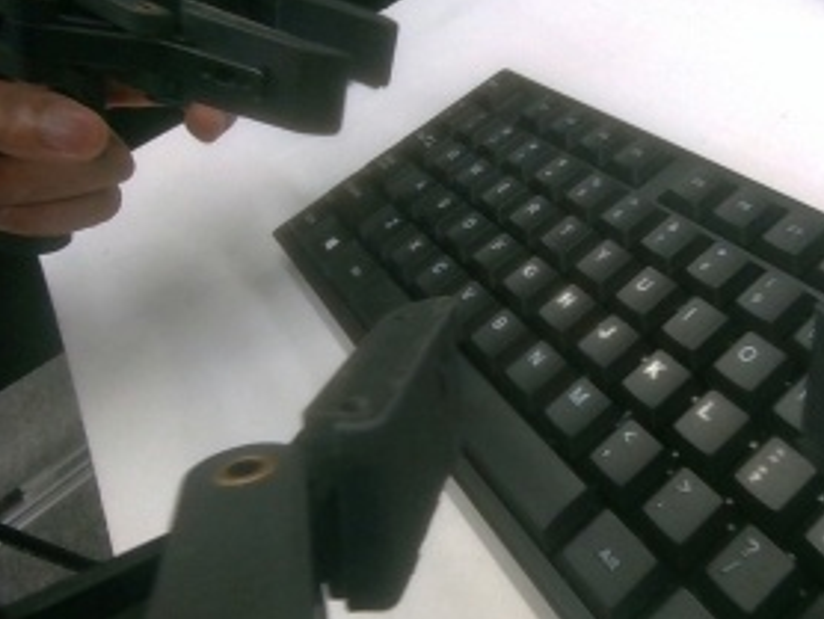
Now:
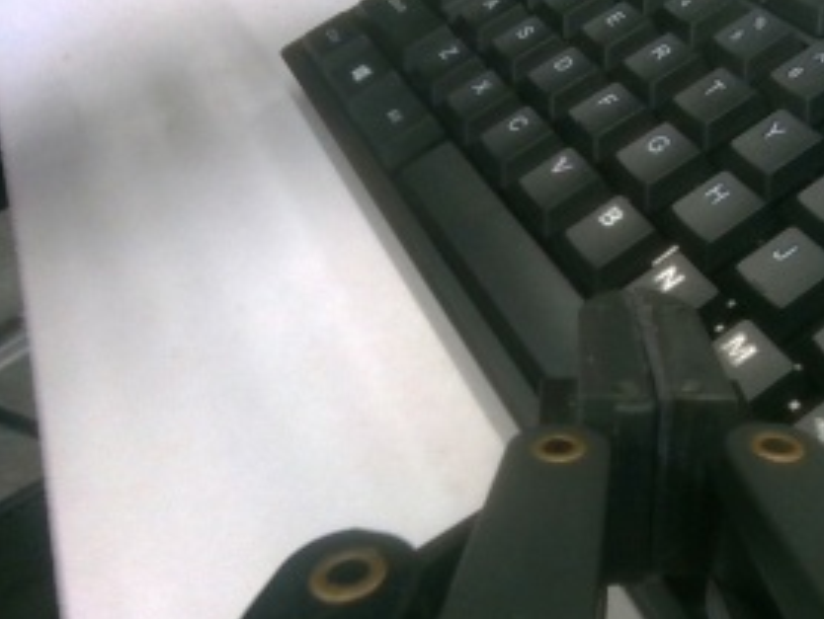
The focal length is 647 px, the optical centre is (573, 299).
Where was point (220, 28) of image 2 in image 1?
[224, 217]
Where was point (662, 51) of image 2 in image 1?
[534, 208]
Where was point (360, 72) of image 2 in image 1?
[330, 243]
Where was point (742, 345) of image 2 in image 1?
[580, 392]
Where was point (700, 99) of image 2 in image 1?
[558, 237]
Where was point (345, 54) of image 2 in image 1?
[319, 231]
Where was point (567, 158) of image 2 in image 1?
[472, 287]
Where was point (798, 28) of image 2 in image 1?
[624, 181]
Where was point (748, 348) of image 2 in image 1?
[584, 393]
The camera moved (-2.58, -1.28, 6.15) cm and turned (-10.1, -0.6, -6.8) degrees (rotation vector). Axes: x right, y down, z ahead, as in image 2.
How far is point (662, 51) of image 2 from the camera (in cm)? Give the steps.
Same point in image 1: (534, 208)
Lens distortion: small
With the camera's turn undone = (534, 208) rotated by (10.1, 0.6, 6.8) degrees = (558, 84)
Parallax in x = 558 - 662 = -104 px
Pixels from centre = 558 - 573 = -15 px
Depth = (focal length * move right - pixels from centre * move ahead) / parallax = (647 * (-2.58) - (-15) * 6.15) / (-104) = (-1669.26 - (-92.25)) / (-104) = -1577.01 / (-104) = 15.2 cm
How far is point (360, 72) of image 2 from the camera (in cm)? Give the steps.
Same point in image 1: (330, 243)
Lens distortion: small
With the camera's turn undone = (330, 243) rotated by (10.1, 0.6, 6.8) degrees = (345, 96)
Parallax in y = 96 - 72 = 24 px
Pixels from centre = 96 - 299 = -203 px
Depth = (focal length * move down - pixels from centre * move ahead) / parallax = (647 * (-1.28) - (-203) * 6.15) / 24 = (-828.16 - (-1248.45)) / 24 = 420.29 / 24 = 17.5 cm
